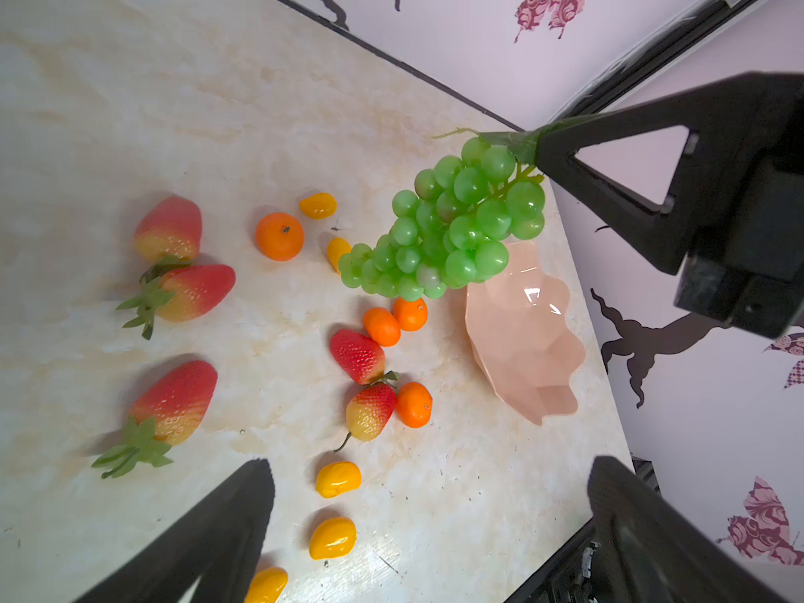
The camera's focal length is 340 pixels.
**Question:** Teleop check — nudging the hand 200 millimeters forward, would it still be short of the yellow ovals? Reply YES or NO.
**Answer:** NO.

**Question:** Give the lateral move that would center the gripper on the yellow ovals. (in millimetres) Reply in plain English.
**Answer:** About 74 millimeters left.

